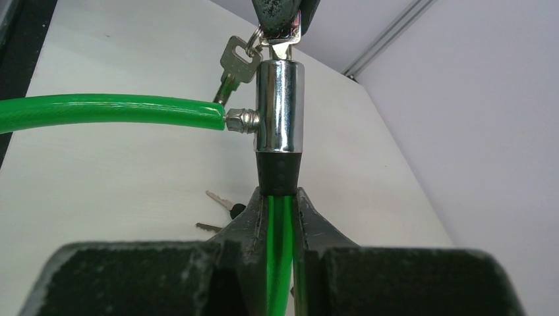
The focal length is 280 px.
1. Find out if the spot at 117,160 is farther than 10 centimeters from the camera
Reply YES or NO.
YES.
2. depth of the spot at 321,166
Use centimeters. A rough figure will do.
44 centimeters.
3. Along the viewing direction, how far away is the spot at 48,252? Use centimeters. A rough figure will do.
18 centimeters.
